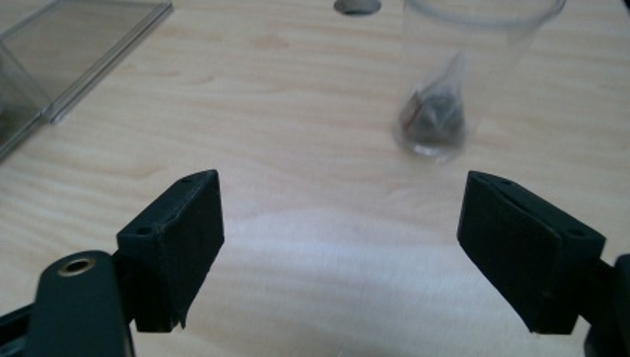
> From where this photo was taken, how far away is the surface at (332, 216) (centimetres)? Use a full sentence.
The surface at (332, 216) appears at a camera distance of 18.5 centimetres.
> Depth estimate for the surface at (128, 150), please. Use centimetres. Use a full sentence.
The z-distance from the camera to the surface at (128, 150) is 22.5 centimetres.
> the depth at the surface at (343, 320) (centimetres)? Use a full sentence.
From the lens, the surface at (343, 320) is about 15.1 centimetres away.
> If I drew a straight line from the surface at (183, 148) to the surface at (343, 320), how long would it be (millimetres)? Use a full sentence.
The straight-line distance between the surface at (183, 148) and the surface at (343, 320) is 155 millimetres.
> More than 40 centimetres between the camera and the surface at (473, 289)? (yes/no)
no
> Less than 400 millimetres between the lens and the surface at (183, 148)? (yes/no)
yes
